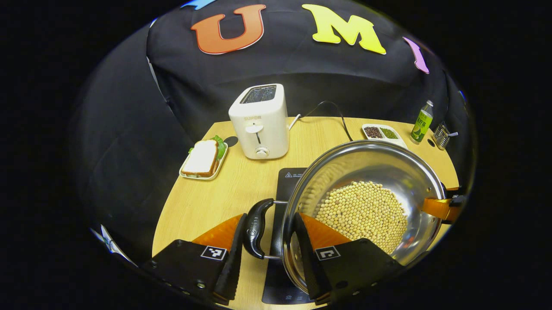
<question>Depth reading at the steel pot @ column 388, row 172 (cm)?</question>
<answer>17.5</answer>
<question>Let me know whether the black induction cooktop @ column 289, row 178 is farther from the camera than 50 cm. Write 1 for yes and 0 for no.</question>
<answer>0</answer>
<question>Which has more distance from the camera: the sandwich @ column 203, row 160 or the white toaster @ column 260, row 120?</question>
<answer>sandwich</answer>
<question>The spot at column 302, row 58: less than 77 cm from camera? Write 1 for yes and 0 for no.</question>
<answer>1</answer>
<question>How much distance separates the camera from the spot at column 170, row 163 (cm)?</question>
<answer>52.9</answer>
<question>Depth order question: does the spot at column 349, row 68 come after the spot at column 274, row 236 going away from the camera? Write 1 for yes and 0 for no.</question>
<answer>1</answer>
<question>The spot at column 247, row 79 is how far from the camera (cm)?</question>
<answer>42.3</answer>
<question>Between the spot at column 205, row 242 and the spot at column 171, row 172, which is at greater depth?</question>
<answer>spot at column 171, row 172</answer>
